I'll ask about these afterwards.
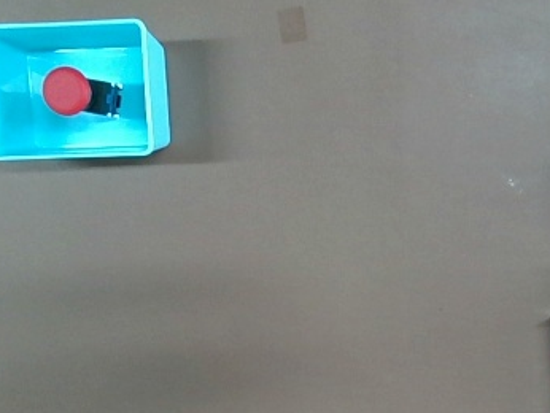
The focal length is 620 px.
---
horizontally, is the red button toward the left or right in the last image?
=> Left.
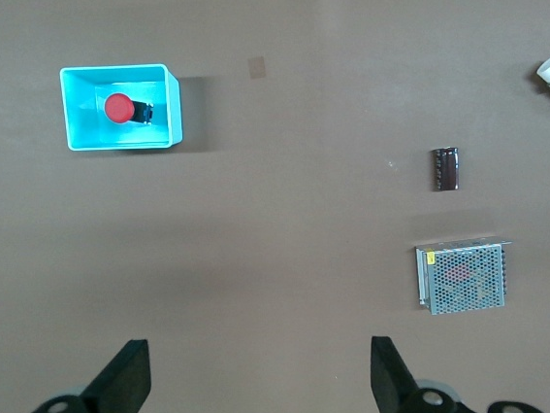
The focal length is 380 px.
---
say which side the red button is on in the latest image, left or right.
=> Left.
